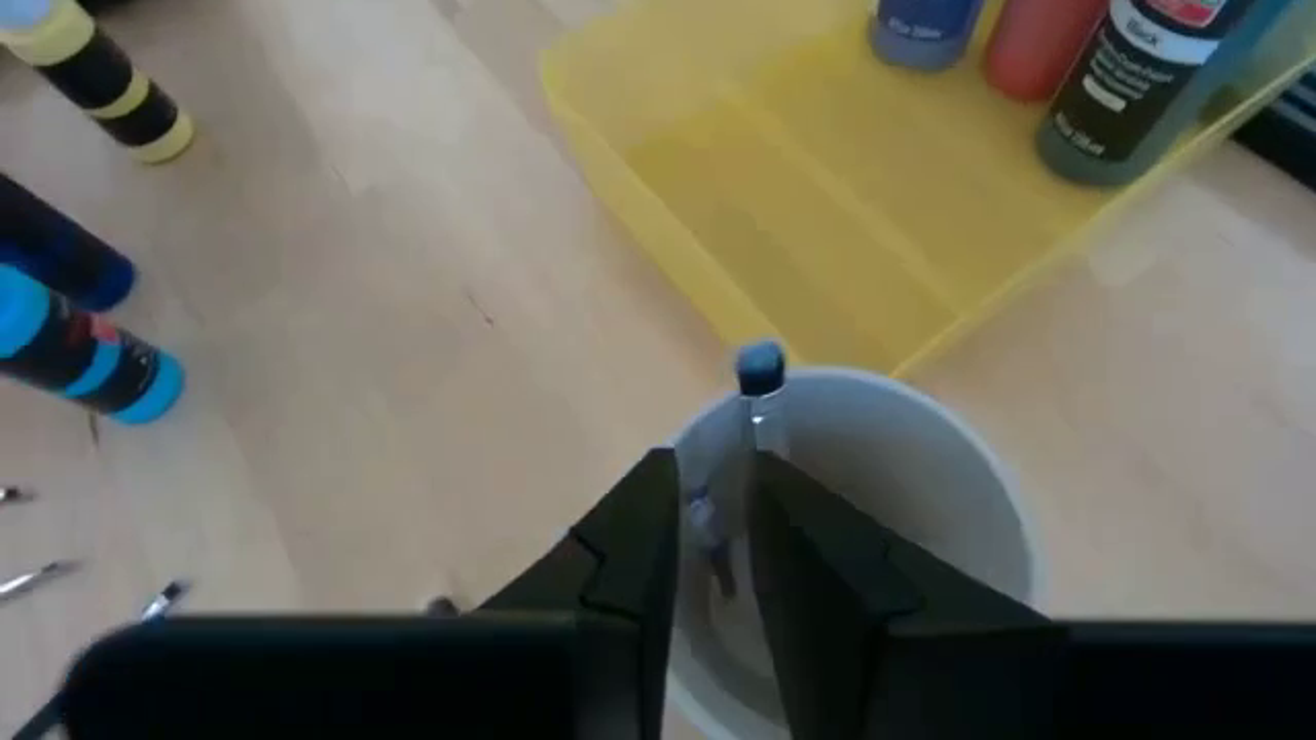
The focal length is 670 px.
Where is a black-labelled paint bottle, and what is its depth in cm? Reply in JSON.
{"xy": [70, 352], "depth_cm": 24.2}
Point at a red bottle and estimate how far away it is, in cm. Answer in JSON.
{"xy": [1031, 40], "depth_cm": 28.7}
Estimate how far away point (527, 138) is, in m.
0.33
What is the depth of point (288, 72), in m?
0.37
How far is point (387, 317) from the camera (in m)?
0.30
